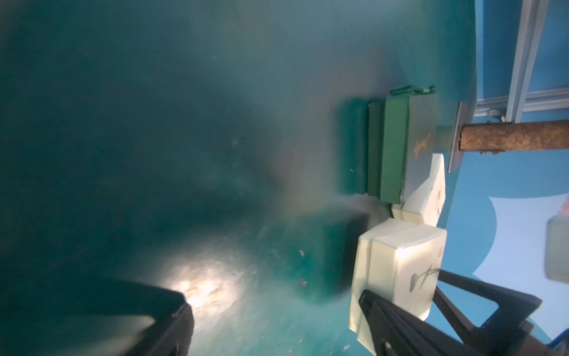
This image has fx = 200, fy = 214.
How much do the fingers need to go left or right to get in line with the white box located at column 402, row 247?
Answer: It comes to 3.4 inches right.
